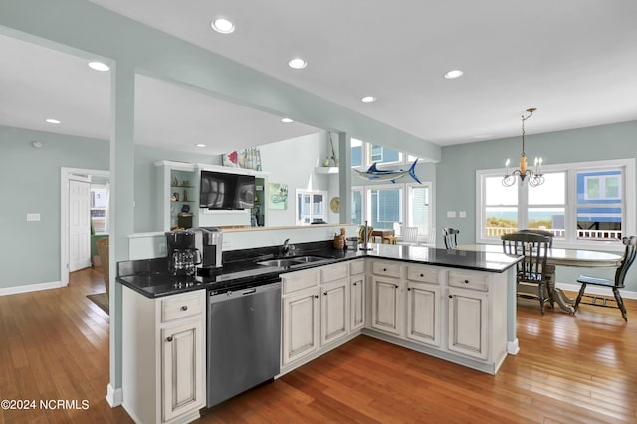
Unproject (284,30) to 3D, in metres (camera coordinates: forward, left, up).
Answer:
(2.39, 0.26, 1.36)

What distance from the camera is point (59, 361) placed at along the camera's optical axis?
108 inches

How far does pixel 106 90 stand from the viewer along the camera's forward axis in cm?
342

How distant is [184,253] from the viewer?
7.23 ft

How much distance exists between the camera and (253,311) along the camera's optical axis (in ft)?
7.21

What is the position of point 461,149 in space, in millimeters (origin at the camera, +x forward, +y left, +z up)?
(6520, -2929, 1276)

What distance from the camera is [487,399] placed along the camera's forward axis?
2209mm

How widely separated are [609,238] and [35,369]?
7.41 meters

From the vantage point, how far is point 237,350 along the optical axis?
2123 mm

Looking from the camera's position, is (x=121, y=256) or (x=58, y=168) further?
(x=58, y=168)

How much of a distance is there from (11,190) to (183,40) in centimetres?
456

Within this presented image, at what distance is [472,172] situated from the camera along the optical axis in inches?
250

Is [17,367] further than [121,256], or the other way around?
[17,367]

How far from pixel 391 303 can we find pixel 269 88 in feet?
7.95

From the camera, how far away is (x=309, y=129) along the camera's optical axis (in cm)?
493

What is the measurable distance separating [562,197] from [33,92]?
7691 mm

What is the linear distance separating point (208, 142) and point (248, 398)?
490cm

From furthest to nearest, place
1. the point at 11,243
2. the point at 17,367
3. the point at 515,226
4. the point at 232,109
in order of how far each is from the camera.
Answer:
the point at 515,226
the point at 11,243
the point at 232,109
the point at 17,367

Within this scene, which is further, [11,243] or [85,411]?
[11,243]

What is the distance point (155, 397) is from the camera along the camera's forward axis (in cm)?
178

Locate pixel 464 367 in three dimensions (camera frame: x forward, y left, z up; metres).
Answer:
(2.68, -1.23, -1.31)

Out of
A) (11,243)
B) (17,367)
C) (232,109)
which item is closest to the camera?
(17,367)

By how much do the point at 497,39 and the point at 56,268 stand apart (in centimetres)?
689
